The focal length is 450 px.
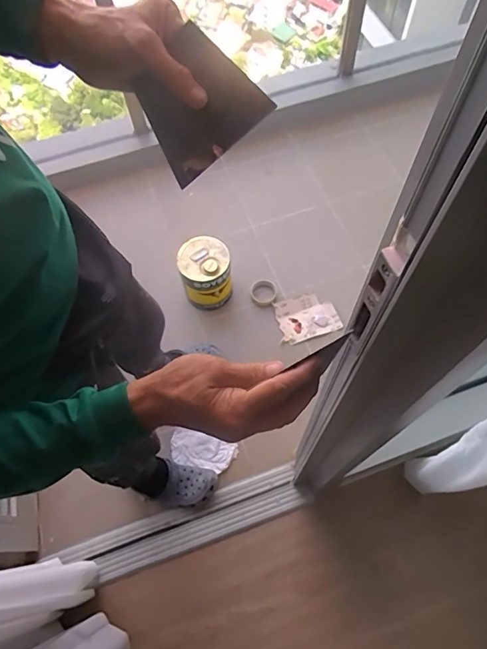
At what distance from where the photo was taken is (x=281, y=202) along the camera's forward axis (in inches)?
65.11

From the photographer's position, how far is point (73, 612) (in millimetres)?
1073

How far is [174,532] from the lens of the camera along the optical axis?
1157 mm

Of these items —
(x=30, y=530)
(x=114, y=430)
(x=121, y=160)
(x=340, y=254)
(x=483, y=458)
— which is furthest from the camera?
(x=121, y=160)

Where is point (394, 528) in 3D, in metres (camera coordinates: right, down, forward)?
(0.386, 0.523, 1.156)

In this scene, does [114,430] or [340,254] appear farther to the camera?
[340,254]

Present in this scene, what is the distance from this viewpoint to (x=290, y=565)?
109.2 centimetres

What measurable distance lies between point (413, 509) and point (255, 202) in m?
1.128

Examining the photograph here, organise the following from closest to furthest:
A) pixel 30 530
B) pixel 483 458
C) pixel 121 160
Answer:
pixel 483 458
pixel 30 530
pixel 121 160

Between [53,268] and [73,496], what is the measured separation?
1.005 m

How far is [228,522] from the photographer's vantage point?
115.7cm

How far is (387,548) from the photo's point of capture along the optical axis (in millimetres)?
1139

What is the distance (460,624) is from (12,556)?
3.559 ft

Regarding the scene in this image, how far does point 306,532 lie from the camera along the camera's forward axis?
1.134 m

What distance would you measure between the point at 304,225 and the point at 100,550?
1201 millimetres

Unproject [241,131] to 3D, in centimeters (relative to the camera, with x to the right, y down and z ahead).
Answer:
(-0.2, -16.5, 38.6)

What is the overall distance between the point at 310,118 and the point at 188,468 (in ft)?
4.842

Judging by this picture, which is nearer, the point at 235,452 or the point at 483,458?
the point at 483,458

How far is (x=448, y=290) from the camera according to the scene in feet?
2.246

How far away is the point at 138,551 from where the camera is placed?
113.5cm

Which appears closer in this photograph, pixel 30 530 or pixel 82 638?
pixel 82 638

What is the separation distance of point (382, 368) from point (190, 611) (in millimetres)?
729

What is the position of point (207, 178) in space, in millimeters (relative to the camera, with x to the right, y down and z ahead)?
(-135, -550, 1695)
